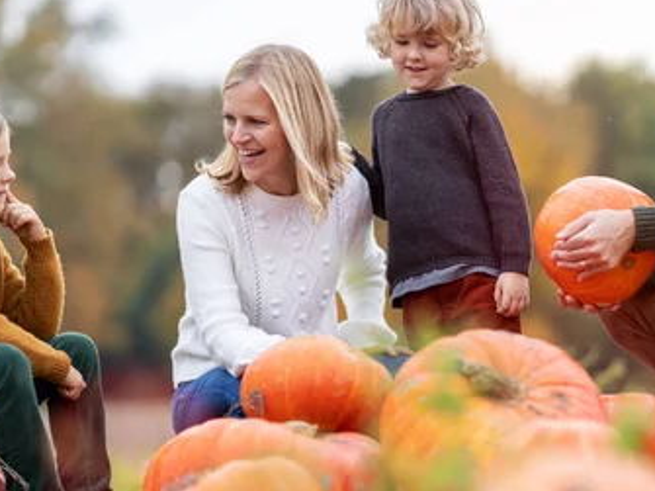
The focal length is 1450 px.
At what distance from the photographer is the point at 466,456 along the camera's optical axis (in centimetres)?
314

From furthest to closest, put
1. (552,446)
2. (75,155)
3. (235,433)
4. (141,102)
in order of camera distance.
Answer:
(141,102)
(75,155)
(235,433)
(552,446)

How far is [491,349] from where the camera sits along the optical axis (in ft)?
11.7

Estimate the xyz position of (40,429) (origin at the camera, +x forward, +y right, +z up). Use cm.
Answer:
(430, -85, -55)

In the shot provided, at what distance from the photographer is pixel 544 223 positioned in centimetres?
490

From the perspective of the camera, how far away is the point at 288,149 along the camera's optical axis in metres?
5.08

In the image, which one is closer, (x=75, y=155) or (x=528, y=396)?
(x=528, y=396)

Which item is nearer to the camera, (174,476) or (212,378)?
(174,476)

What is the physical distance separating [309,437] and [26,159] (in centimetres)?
2461

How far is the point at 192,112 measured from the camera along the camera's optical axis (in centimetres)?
3376

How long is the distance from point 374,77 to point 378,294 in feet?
82.2

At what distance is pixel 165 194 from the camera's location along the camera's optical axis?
106ft

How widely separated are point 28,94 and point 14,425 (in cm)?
2424

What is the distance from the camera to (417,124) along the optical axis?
202 inches

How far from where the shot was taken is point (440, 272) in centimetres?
502

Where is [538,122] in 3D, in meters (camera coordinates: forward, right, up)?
(25.35, 3.70, 2.16)

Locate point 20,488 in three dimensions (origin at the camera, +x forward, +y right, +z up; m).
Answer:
(4.36, -0.92, -0.73)

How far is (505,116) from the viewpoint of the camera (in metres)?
24.1

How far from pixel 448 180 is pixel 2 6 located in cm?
2320

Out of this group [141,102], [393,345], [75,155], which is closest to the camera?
[393,345]

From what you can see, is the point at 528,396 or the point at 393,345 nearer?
the point at 528,396

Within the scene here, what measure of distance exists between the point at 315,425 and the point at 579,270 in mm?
1262

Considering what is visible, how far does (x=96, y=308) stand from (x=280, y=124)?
74.1ft
